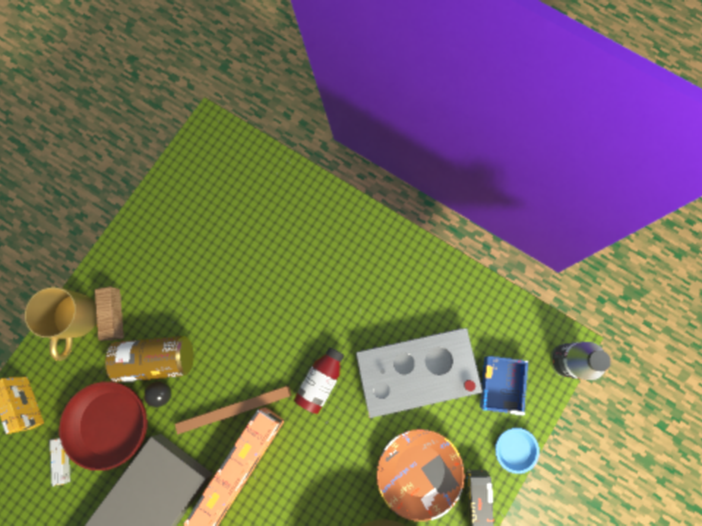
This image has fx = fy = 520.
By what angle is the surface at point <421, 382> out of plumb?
90 deg.
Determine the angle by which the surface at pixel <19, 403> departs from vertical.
1 deg.
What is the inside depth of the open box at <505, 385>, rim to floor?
3.5 cm.
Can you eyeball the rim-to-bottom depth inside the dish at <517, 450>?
1.6 cm.
